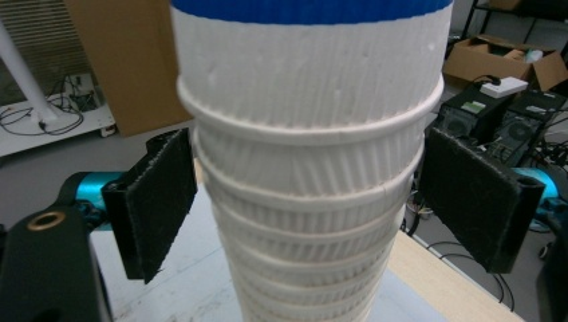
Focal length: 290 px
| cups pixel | column 308, row 167 |
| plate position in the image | plate not found |
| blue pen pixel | not found |
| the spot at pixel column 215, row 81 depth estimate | 65 millimeters |
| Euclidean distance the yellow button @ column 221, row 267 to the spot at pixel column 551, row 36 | yellow button not visible |
